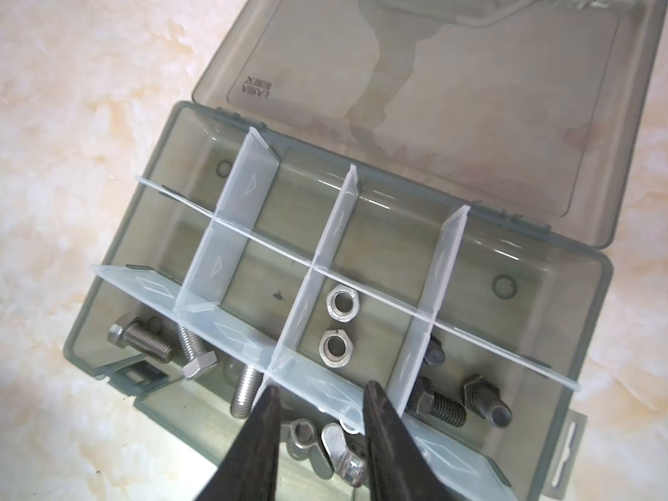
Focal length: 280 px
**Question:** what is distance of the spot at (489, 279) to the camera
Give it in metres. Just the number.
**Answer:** 0.203

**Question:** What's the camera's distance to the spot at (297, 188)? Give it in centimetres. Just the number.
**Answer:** 23.1

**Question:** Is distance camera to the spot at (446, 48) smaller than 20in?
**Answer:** yes

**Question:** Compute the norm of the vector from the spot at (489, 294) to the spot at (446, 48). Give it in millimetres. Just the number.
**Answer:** 186

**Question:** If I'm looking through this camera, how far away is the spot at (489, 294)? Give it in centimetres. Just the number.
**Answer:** 20.2

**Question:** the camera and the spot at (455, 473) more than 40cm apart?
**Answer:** no

